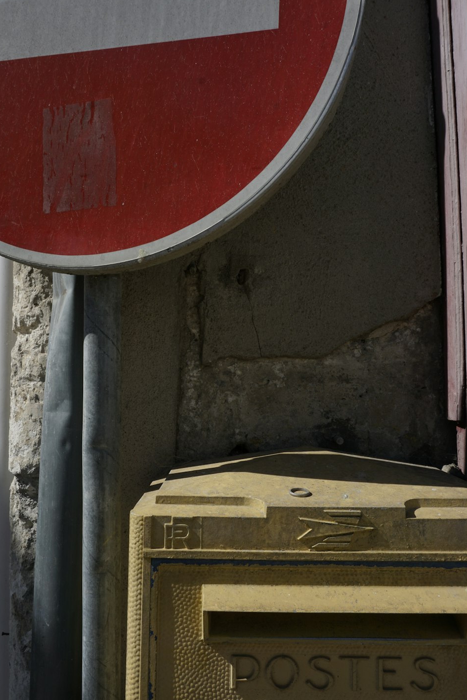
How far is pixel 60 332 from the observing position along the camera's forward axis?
1.16 m

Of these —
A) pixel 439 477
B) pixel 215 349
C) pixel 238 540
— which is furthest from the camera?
pixel 215 349

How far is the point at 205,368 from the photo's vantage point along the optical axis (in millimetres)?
1269

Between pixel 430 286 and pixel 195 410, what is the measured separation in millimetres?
588

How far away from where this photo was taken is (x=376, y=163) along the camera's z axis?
1.27m

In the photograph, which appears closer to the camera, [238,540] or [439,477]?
[238,540]

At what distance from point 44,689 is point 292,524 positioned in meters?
0.63

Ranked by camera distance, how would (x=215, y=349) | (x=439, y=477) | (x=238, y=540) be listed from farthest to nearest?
(x=215, y=349) > (x=439, y=477) > (x=238, y=540)

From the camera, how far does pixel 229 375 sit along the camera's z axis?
127 cm

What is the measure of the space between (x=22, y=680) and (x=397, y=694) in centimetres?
88

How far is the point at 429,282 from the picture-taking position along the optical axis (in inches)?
49.8

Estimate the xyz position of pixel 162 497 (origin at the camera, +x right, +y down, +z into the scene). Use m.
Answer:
(-0.11, 0.24, 0.92)

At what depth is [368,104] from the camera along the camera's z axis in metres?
1.28

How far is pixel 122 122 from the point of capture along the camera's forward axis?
3.12ft

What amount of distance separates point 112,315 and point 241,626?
56cm

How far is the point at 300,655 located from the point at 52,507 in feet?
1.80

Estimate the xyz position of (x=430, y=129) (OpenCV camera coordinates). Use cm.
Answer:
(44, -50, 129)

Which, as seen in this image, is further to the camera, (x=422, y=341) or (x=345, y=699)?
(x=422, y=341)

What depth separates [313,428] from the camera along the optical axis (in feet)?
4.12

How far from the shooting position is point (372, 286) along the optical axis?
126cm

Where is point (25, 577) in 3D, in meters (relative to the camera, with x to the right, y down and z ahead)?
(-0.48, 0.53, 1.31)

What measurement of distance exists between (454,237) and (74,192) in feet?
2.53
